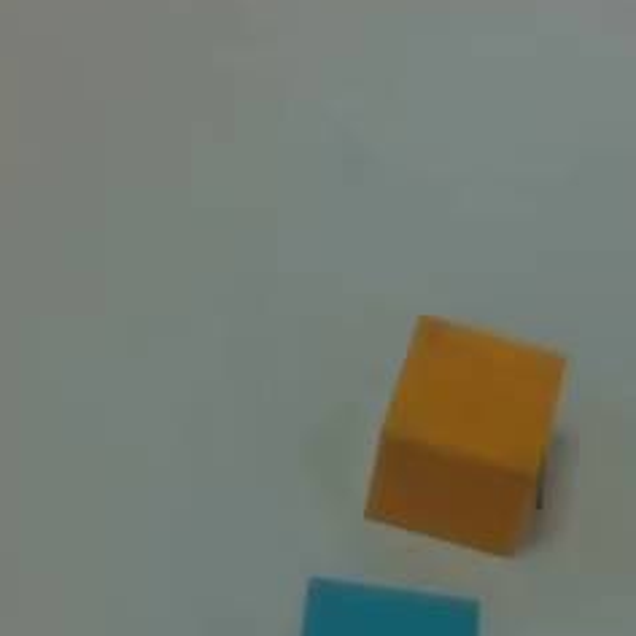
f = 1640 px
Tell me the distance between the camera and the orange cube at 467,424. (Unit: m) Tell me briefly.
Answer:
I'd say 0.403 m.
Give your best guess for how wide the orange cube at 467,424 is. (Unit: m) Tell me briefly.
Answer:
Best guess: 0.039 m.
